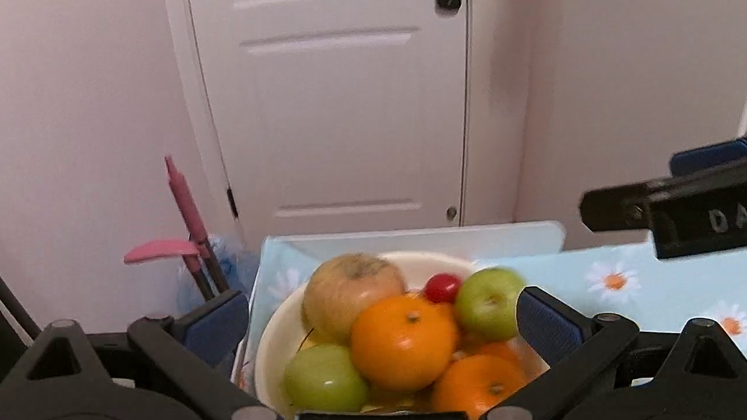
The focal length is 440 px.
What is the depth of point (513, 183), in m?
1.406
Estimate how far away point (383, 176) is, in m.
1.374
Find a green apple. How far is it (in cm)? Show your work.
Pixel: (485, 302)
Opposite edges: (483, 337), (494, 267)
Apparent size = √((494 - 483)² + (337 - 267)²) = 71 px
True size ≈ 4.8 cm
Distance = focal length · true size / apparent size = 440 · 4.8 / 71 = 29.7 cm
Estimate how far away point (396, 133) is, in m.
1.287
